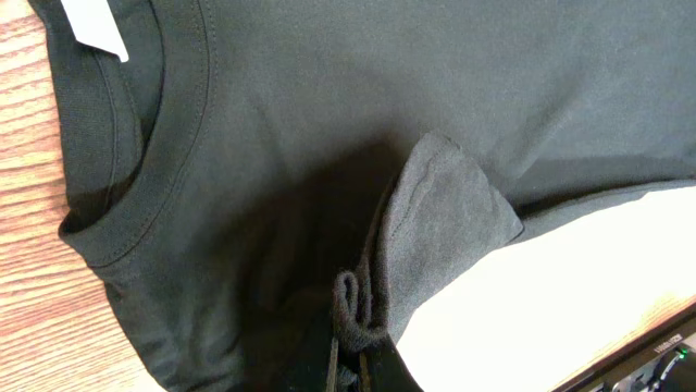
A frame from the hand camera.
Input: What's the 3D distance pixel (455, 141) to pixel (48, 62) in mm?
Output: It's about 219 mm.
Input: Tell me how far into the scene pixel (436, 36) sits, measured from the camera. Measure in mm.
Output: I'd estimate 210 mm.
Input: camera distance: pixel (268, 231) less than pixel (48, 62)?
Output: no
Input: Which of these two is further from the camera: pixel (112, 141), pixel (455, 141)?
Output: Farther: pixel (455, 141)
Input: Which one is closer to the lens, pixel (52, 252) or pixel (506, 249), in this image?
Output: Closer: pixel (52, 252)
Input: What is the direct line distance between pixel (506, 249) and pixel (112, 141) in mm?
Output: 281 mm
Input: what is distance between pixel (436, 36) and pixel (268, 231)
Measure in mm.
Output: About 152 mm apart.
